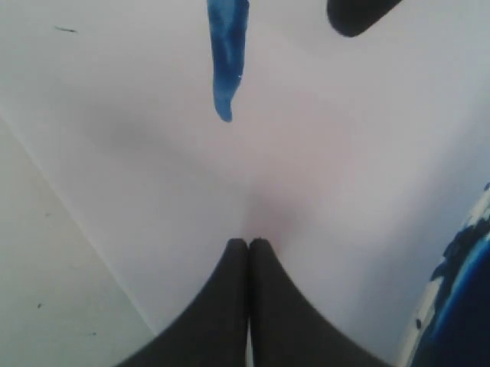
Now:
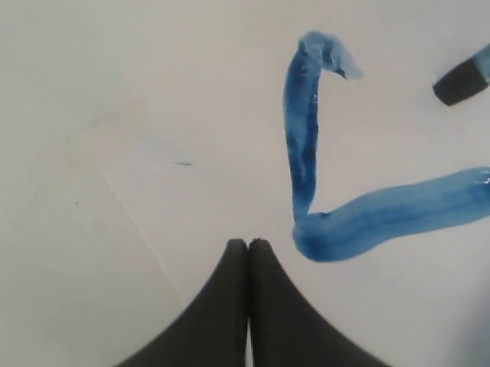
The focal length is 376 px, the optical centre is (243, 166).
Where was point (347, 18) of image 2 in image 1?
out of view
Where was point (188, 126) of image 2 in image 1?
out of view
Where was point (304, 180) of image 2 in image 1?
[229, 64]
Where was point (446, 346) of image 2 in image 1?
[381, 249]
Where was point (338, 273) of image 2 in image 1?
[265, 170]
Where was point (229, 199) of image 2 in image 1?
[130, 80]
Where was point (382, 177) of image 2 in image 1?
[321, 66]
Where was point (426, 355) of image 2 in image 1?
[359, 258]
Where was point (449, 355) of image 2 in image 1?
[383, 258]
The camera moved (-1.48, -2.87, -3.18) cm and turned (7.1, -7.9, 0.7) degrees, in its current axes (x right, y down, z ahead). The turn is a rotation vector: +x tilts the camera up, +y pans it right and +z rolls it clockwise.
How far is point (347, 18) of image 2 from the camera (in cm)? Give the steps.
Same point in image 1: out of view, so can't triangulate
Depth ≈ 23.3 cm
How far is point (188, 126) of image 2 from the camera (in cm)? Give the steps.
Same point in image 1: out of view, so can't triangulate
Depth ≈ 18.8 cm
